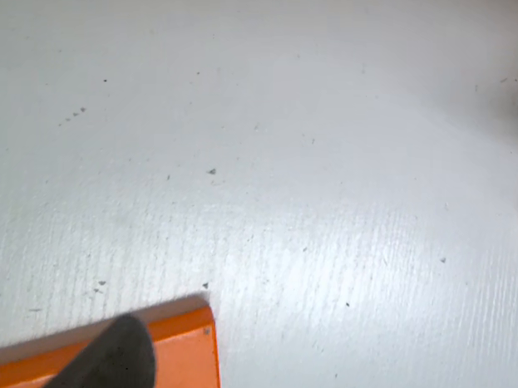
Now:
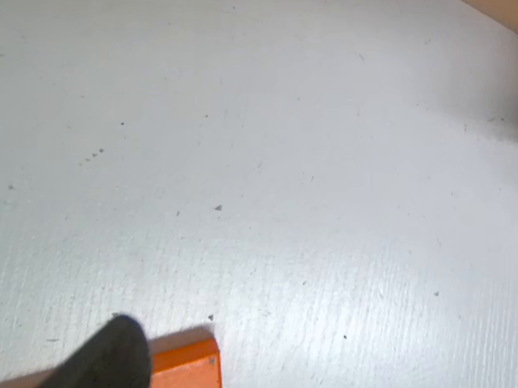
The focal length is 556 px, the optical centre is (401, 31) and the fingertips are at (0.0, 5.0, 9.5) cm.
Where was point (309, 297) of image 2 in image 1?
[310, 264]
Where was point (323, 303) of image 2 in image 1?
[324, 270]
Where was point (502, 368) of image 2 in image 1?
[509, 334]
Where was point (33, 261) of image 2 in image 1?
[11, 227]
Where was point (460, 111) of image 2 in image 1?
[469, 79]
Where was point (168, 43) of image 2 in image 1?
out of view
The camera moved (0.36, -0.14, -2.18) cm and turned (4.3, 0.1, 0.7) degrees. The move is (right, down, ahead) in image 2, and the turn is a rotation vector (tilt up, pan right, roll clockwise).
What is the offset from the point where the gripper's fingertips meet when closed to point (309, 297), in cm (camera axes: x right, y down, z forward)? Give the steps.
Same point in image 1: (310, 264)
Lens distortion: small, but non-square pixels can throw off triangulation
Depth ≈ 26.0 cm
Right of the camera ≈ -4.3 cm
Down from the camera ≈ 11.7 cm
From the fingertips = (right, down, depth) - fingertips = (-4.3, 11.7, 26.0) - (0.0, 5.0, 9.5) = (-4.3, 6.7, 16.5) cm
Would closing now pinch that exact spot? no
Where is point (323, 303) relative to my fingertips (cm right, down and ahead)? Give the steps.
Same point in image 1: (324, 270)
Lens distortion: small, but non-square pixels can throw off triangulation
Depth ≈ 26.3 cm
Right of the camera ≈ -3.7 cm
Down from the camera ≈ 12.1 cm
From the fingertips = (right, down, depth) - fingertips = (-3.7, 12.1, 26.3) - (0.0, 5.0, 9.5) = (-3.7, 7.1, 16.8) cm
Would closing now pinch that exact spot? no
